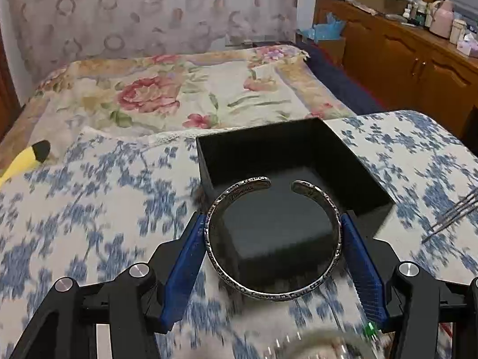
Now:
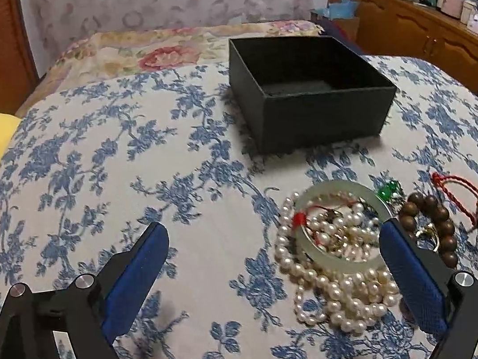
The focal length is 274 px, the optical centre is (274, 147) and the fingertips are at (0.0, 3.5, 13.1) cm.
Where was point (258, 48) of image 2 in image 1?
[230, 143]
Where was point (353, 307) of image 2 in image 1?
out of view
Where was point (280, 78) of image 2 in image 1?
[256, 167]
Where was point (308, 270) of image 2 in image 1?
out of view
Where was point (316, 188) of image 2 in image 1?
[298, 339]
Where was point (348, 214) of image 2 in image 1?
out of view
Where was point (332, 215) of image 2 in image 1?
out of view
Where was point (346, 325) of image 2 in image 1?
out of view
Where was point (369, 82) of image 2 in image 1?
[362, 187]
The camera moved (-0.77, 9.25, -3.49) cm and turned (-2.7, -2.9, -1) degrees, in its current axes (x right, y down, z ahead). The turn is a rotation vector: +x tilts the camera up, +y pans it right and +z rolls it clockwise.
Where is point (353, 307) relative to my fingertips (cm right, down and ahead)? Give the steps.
Same point in image 1: out of view, so can't triangulate
Estimated depth: about 12.9 cm
Right of the camera: about 4.4 cm
Down from the camera: about 8.9 cm
From the fingertips = (right, down, depth) - fingertips = (4.4, 8.9, 12.9) - (0.0, 3.5, 13.1) = (4.4, 5.4, -0.2) cm
Between the fingers? no
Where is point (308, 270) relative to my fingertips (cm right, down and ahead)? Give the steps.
Same point in image 1: out of view, so can't triangulate
Estimated depth: about 14.7 cm
Right of the camera: about 1.9 cm
Down from the camera: about 7.1 cm
From the fingertips = (right, down, depth) - fingertips = (1.9, 7.1, 14.7) - (0.0, 3.5, 13.1) = (1.9, 3.6, 1.6) cm
Between the fingers? no
